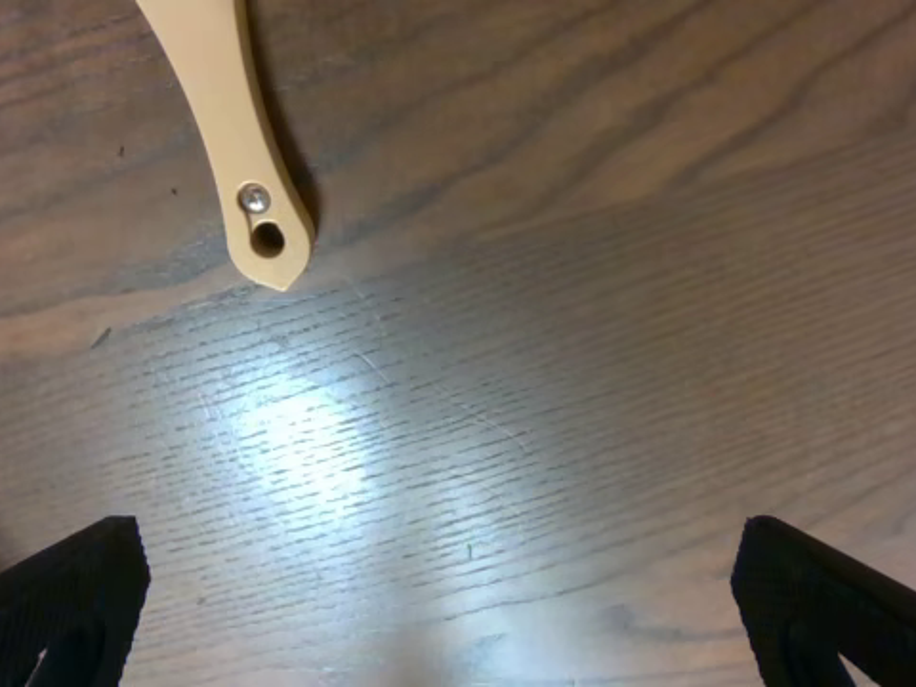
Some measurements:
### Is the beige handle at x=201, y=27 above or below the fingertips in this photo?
Above

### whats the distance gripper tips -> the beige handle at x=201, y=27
About 14.8 centimetres

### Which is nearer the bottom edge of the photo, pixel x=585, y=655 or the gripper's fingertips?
Pixel x=585, y=655

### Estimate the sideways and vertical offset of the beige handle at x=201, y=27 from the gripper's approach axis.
6.2 centimetres left, 7.9 centimetres up

